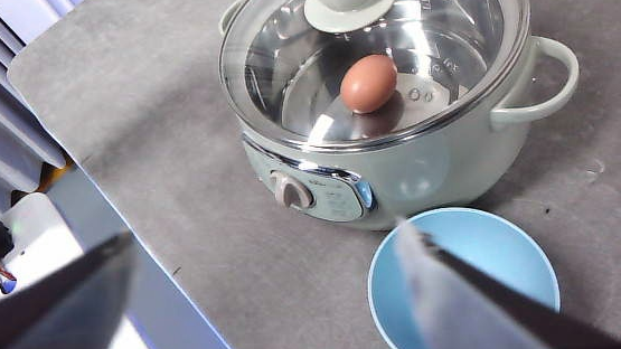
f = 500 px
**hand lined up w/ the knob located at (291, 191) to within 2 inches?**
no

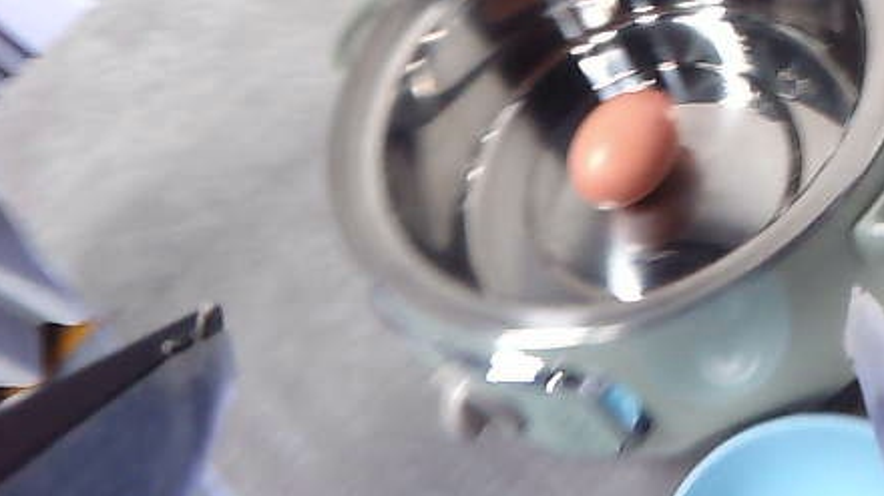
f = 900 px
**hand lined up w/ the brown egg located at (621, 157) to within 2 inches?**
no

